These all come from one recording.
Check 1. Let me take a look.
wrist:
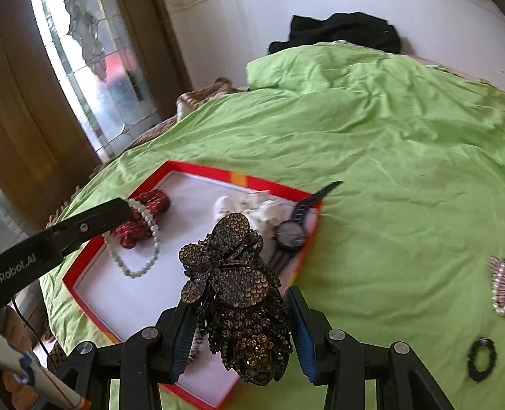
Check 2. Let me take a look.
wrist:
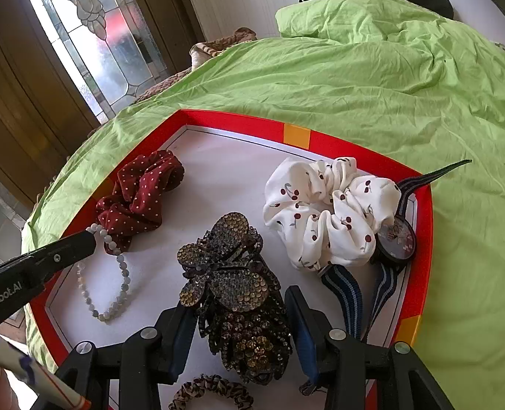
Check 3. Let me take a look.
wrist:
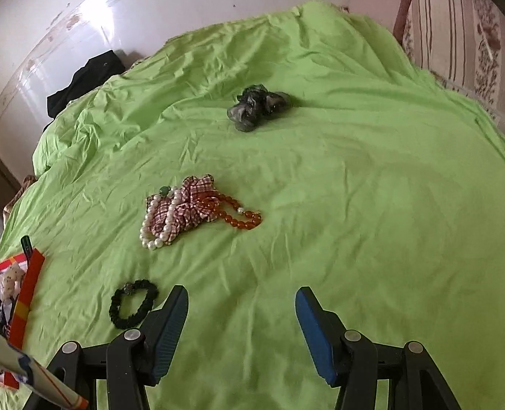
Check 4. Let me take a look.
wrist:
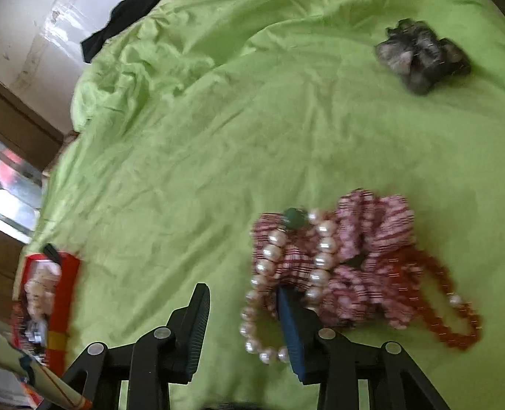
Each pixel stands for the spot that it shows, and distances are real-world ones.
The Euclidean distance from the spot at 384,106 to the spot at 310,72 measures 9.6cm.
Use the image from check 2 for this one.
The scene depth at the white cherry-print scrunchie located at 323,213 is 12.1cm.
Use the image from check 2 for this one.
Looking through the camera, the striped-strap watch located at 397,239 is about 13.1cm away.
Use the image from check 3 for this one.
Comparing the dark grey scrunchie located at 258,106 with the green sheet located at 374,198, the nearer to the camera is the green sheet.
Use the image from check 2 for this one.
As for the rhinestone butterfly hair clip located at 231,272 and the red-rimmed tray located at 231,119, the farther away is the red-rimmed tray.
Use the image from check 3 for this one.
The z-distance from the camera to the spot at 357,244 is 17.3cm.
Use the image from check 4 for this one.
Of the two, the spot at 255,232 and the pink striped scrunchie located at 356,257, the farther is the spot at 255,232.
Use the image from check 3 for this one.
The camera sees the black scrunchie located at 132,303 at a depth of 18.6cm.
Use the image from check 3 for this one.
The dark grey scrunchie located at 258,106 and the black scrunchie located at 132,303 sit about 31.8cm from each other.
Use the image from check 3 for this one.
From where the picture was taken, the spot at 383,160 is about 22.8cm away.
